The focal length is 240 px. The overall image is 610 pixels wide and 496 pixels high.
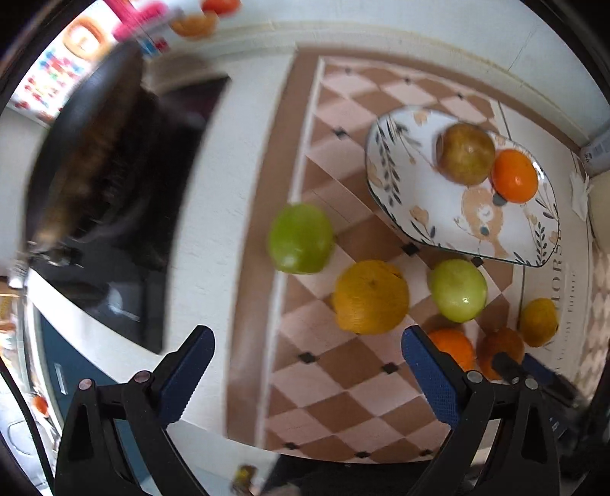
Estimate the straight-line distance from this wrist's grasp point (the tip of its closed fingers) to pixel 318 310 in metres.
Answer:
0.088

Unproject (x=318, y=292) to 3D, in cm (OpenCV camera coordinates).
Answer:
(1.0, 3.1, 21.8)

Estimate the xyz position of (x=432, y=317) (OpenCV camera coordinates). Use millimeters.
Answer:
(125, 57, 203)

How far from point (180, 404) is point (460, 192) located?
281 mm

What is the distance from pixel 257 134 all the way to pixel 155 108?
0.148 metres

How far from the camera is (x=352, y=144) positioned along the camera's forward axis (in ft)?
0.745

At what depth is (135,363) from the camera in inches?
9.33

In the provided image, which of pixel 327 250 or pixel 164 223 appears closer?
pixel 327 250

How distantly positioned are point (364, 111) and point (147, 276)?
1.070ft

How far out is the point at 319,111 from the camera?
0.772 ft

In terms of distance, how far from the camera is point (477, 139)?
146 millimetres

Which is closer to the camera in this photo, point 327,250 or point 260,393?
point 327,250

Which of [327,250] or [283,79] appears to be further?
[283,79]

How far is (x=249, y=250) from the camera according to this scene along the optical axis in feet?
0.752

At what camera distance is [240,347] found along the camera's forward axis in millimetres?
222

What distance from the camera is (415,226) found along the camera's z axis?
19.7 cm

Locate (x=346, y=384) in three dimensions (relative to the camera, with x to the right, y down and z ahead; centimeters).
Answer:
(3.9, 12.4, 20.7)

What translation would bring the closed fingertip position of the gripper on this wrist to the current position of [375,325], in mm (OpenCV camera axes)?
(50, 13, 30)

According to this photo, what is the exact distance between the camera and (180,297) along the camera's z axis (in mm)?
235

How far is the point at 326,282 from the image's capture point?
0.218 m

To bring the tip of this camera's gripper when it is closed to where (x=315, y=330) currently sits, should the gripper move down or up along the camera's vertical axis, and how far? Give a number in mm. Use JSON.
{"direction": "down", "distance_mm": 33}

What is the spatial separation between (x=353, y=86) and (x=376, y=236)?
19.9 centimetres

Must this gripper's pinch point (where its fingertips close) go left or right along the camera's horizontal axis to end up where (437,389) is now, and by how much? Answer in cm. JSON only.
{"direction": "right", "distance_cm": 5.0}

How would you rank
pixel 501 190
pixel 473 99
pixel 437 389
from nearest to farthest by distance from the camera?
pixel 437 389
pixel 501 190
pixel 473 99

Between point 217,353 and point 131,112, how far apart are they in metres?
0.272

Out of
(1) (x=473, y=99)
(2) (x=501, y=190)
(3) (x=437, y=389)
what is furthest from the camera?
(1) (x=473, y=99)

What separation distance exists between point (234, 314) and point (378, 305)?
143 millimetres
